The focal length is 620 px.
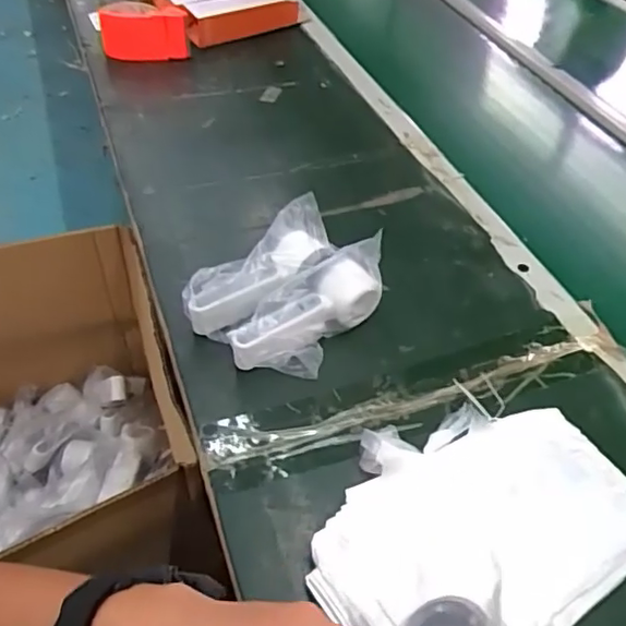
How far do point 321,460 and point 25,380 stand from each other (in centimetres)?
72.5

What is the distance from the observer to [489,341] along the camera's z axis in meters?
0.652

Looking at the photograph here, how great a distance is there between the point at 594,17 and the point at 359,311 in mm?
1214

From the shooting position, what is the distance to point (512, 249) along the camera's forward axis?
766 millimetres

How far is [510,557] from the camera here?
0.452m

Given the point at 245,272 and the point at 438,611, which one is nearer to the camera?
the point at 438,611

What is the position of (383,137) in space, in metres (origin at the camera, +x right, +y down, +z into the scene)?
(0.105, -0.260, 0.920)

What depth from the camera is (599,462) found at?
0.514 meters

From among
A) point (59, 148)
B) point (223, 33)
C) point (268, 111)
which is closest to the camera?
point (268, 111)

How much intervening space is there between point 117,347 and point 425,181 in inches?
23.80

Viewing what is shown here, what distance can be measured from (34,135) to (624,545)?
88.20 inches

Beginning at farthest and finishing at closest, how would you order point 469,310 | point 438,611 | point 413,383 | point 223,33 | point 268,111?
point 223,33 > point 268,111 > point 469,310 > point 413,383 > point 438,611

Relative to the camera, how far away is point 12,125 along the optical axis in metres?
2.203

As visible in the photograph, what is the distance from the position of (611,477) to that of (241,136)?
665 millimetres

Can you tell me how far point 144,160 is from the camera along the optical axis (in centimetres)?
86.5

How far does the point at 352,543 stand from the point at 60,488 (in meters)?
0.580

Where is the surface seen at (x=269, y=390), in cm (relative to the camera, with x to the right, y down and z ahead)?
(-4.2, 7.7, 60.9)

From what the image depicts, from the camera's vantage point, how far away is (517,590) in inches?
17.33

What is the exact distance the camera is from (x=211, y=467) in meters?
0.543

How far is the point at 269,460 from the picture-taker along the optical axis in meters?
0.546

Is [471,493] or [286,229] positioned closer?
[471,493]

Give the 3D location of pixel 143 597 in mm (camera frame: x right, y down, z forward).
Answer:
(-96, 161, 351)

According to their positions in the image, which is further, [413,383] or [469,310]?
[469,310]
